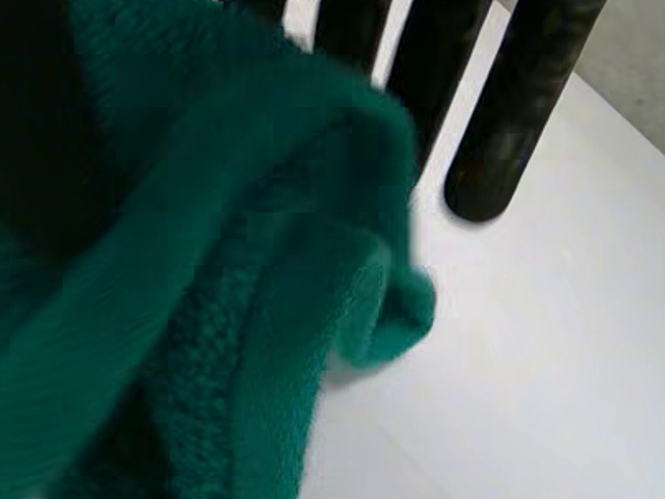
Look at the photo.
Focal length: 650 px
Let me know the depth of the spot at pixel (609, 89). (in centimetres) 62.3
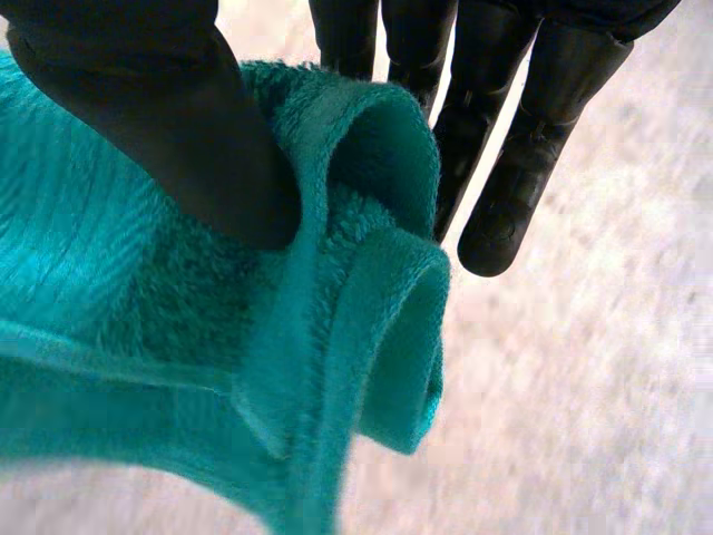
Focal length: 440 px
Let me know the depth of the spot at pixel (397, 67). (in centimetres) 15.4
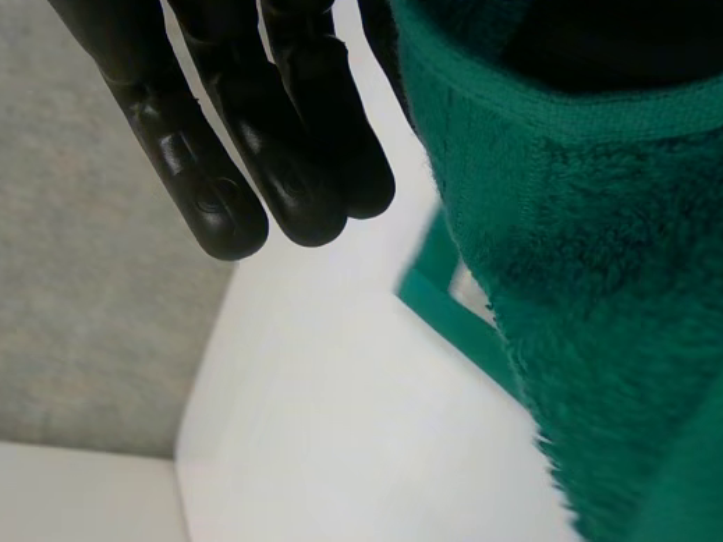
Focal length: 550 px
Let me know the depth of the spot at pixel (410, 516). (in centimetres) 27.2
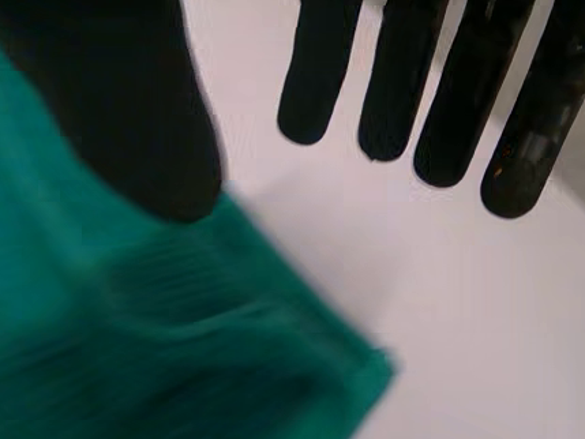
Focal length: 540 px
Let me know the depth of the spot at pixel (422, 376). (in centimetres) 30.7
